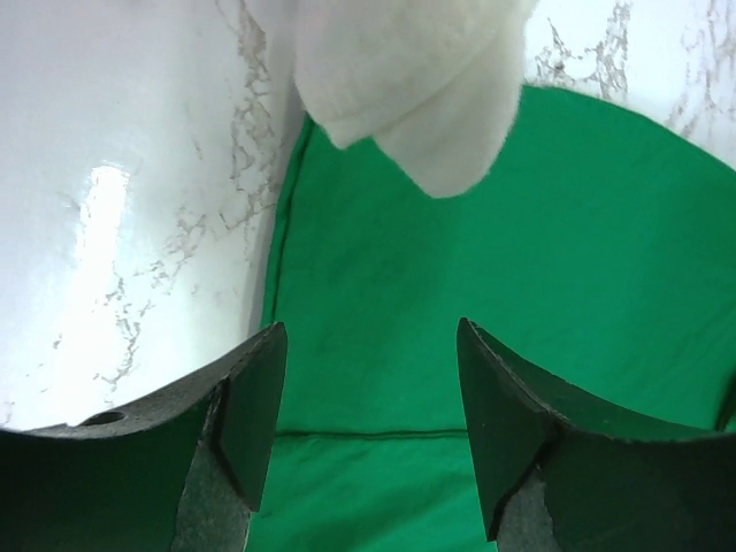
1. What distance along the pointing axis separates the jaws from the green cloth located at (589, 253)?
Roughly 10.2 centimetres.
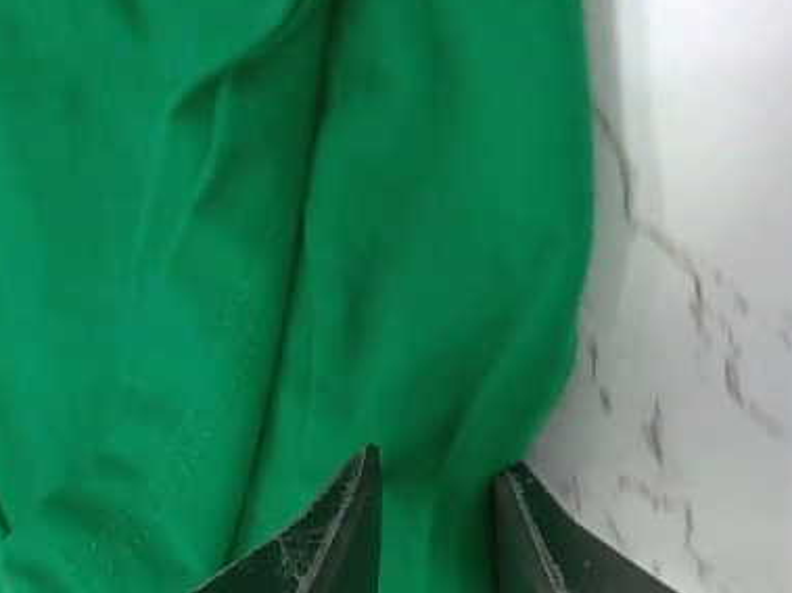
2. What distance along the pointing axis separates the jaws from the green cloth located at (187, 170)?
Roughly 5.3 centimetres.
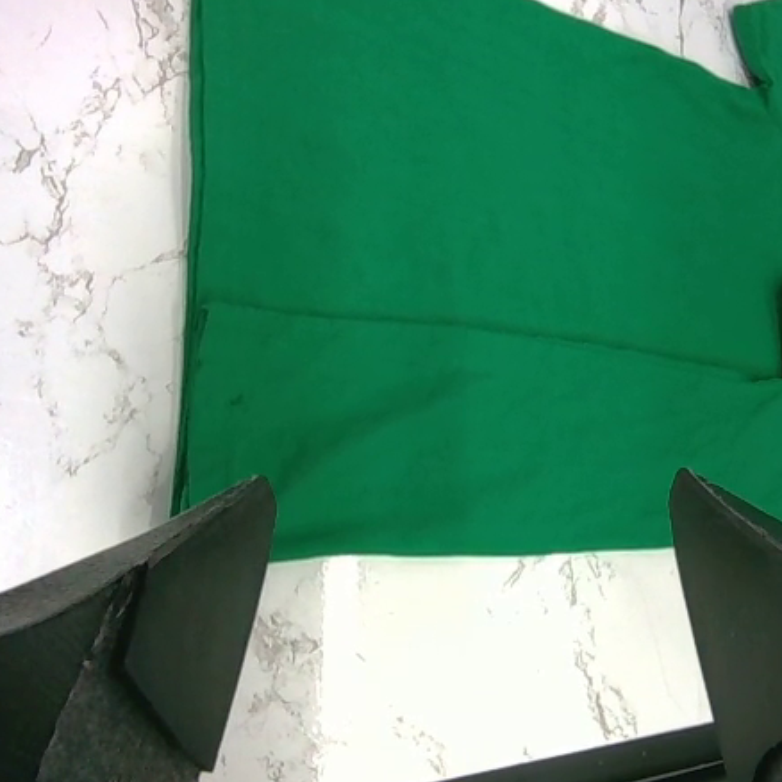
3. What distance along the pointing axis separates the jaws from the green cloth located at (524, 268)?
Roughly 22.5 centimetres.
